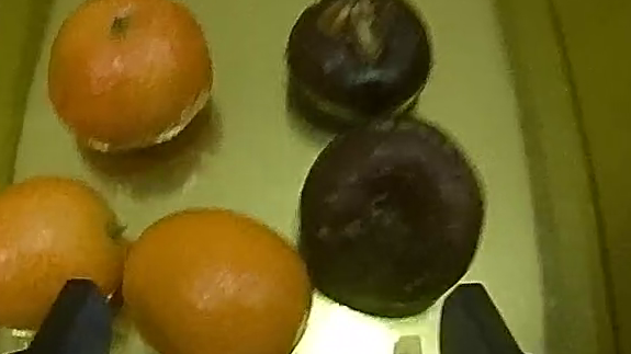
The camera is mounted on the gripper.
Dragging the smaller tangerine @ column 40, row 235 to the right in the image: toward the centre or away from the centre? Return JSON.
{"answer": "toward the centre"}
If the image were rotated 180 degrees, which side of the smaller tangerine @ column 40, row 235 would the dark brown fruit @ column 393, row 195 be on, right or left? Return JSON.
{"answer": "left"}
